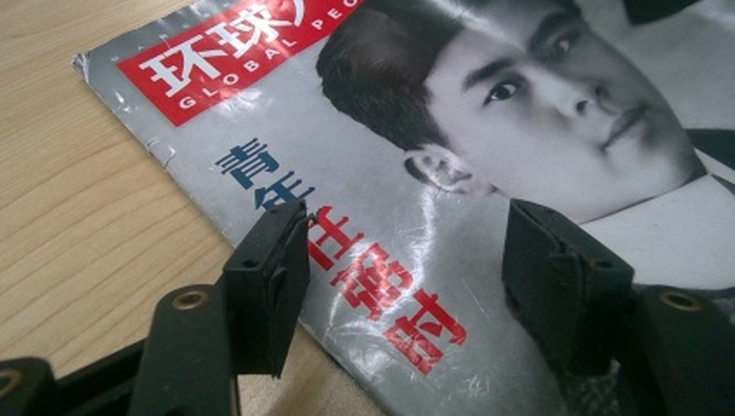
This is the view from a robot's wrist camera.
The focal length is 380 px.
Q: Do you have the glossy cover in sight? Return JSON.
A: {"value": true}
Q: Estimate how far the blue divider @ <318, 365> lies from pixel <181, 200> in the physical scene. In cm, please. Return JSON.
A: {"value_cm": null}
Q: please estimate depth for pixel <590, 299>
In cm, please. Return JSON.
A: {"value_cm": 6.4}
